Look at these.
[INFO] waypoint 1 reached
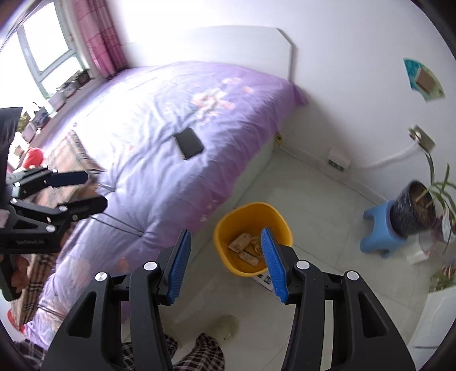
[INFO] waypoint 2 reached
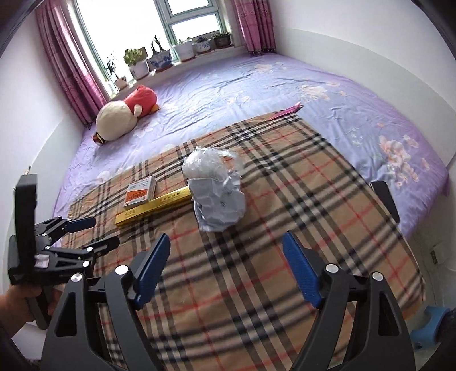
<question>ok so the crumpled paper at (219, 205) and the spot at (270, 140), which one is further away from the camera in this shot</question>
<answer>spot at (270, 140)</answer>
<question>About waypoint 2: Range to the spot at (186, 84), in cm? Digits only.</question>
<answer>126.3</answer>
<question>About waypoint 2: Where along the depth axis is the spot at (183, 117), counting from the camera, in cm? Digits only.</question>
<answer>91.0</answer>
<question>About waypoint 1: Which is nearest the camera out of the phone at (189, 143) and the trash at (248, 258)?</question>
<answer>phone</answer>
